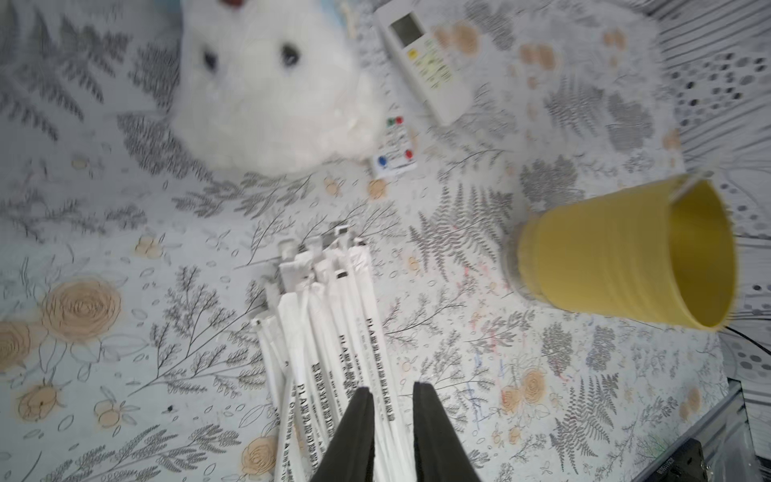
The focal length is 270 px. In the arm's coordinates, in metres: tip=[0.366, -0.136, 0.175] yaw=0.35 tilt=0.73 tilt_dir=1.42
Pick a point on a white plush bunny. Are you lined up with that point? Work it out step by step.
White plush bunny: at (279, 104)
Spot straight below the gripper: (323, 334)
Gap right in the picture: about -0.042 m
Gap up in the picture: about 0.138 m
Picture right, in the arm's axes = (cos(yaw), sin(yaw)) = (cos(0.35), sin(0.35)) = (0.939, 0.343)
Picture up, in the arm's axes = (-sin(yaw), cos(yaw)) = (-0.343, 0.939)
Move = gap right * picture right + gap up * picture up = -0.042 * (0.939, 0.343) + 0.138 * (-0.343, 0.939) = (-0.087, 0.115) m
New position = tip + move = (0.366, -0.136) + (-0.087, 0.115) = (0.279, -0.021) m
Length of the move = sqrt((-0.087)^2 + 0.115^2) = 0.144 m
Lined up (within 0.02 m)? 0.144 >= 0.02, so no
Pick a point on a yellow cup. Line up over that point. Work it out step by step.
Yellow cup: at (627, 255)
Spot straight below the gripper: (323, 334)
Gap right in the picture: about 0.210 m
Gap up in the picture: about 0.057 m
Picture right, in the arm's axes = (cos(yaw), sin(yaw)) = (cos(0.35), sin(0.35)) = (0.939, 0.343)
Picture up, in the arm's axes = (-sin(yaw), cos(yaw)) = (-0.343, 0.939)
Move = gap right * picture right + gap up * picture up = 0.210 * (0.939, 0.343) + 0.057 * (-0.343, 0.939) = (0.178, 0.126) m
New position = tip + move = (0.366, -0.136) + (0.178, 0.126) = (0.544, -0.010) m
Length of the move = sqrt(0.178^2 + 0.126^2) = 0.218 m
Lined up to begin with (within 0.02 m)? 0.218 >= 0.02, so no
